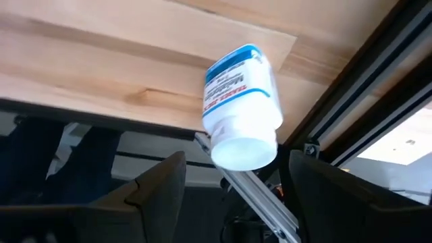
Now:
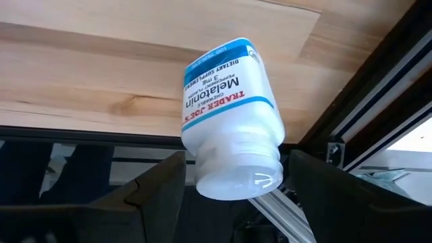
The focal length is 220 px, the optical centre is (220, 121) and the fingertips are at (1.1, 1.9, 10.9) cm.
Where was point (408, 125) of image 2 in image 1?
[374, 135]
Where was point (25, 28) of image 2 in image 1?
[72, 29]
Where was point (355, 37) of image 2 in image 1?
[326, 57]
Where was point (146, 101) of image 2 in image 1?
[155, 94]
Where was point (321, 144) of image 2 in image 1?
[301, 144]
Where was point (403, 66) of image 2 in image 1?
[362, 83]
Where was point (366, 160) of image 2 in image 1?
[342, 165]
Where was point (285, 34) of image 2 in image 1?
[269, 50]
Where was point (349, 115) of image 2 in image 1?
[322, 120]
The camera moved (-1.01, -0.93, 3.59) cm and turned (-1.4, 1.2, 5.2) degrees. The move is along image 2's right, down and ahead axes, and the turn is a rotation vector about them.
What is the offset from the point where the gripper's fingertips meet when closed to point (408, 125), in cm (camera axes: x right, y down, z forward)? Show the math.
In image 1: (374, 135)
Lens distortion: small
Corrected for the turn = (374, 135) rotated by (1.4, -1.2, -5.2) degrees = (368, 116)
Shift in x = 368 - 408 = -40 px
Pixels from centre = 368 - 220 = 148 px
Depth = (focal length * move right - pixels from centre * move ahead) / shift = (220 * (-1.01) - 148 * 3.59) / (-40) = (-222.2 - 531.32) / (-40) = -753.52 / (-40) = 18.8 cm
Right of the camera ≈ 16.4 cm
Down from the camera ≈ 0.4 cm
Offset = (right, down, depth) - fingertips = (16.4, 0.4, 18.8) - (1.1, 1.9, 10.9) = (15.3, -1.5, 7.9) cm
Between the fingers? no
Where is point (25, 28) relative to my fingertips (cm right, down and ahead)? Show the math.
In image 1: (72, 29)
Lens distortion: small
Corrected for the turn = (72, 29) rotated by (1.4, -1.2, -5.2) degrees = (55, 36)
Shift in x = 55 - 25 = 30 px
Pixels from centre = 55 - 220 = -165 px
Depth = (focal length * move right - pixels from centre * move ahead) / shift = (220 * (-1.01) - (-165) * 3.59) / 30 = (-222.2 - (-592.35)) / 30 = 370.15 / 30 = 12.3 cm
Right of the camera = (x - centre x) * depth / focal length = (25 - 220) * 12.3 / 220 = -10.9 cm
Down from the camera = (y - centre y) * depth / focal length = (28 - 121) * 12.3 / 220 = -5.2 cm
Offset = (right, down, depth) - fingertips = (-10.9, -5.2, 12.3) - (1.1, 1.9, 10.9) = (-12.0, -7.1, 1.4) cm
Between the fingers? no
